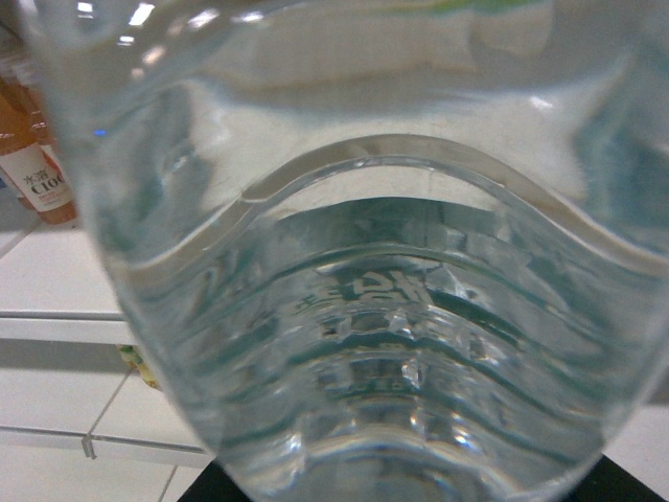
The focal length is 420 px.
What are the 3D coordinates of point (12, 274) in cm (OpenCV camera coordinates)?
(-39.7, 1.9, 50.0)

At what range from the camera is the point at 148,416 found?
2.139ft

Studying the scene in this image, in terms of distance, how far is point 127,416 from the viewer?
0.66 meters

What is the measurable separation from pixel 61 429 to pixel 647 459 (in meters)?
0.83

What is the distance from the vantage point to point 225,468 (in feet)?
0.26

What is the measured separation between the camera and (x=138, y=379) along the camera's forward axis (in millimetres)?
711

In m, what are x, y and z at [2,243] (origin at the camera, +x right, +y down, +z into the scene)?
(-0.454, -0.022, 0.555)

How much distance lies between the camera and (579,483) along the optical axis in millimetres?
69

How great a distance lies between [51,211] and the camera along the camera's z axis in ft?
1.82

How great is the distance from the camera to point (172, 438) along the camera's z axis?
0.62 m

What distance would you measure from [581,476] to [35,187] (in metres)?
0.65

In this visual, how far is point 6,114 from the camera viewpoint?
48.7cm
